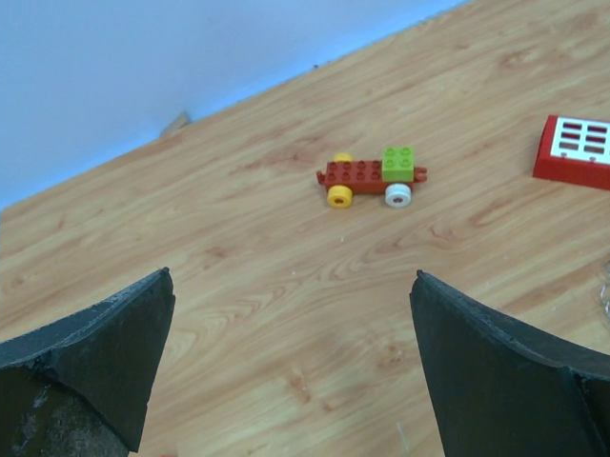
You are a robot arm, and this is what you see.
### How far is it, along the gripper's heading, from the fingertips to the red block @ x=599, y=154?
227 millimeters.

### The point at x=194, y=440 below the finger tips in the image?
Yes.

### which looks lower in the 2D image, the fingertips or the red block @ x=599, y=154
The fingertips.

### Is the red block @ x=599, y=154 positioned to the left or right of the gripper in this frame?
Right.

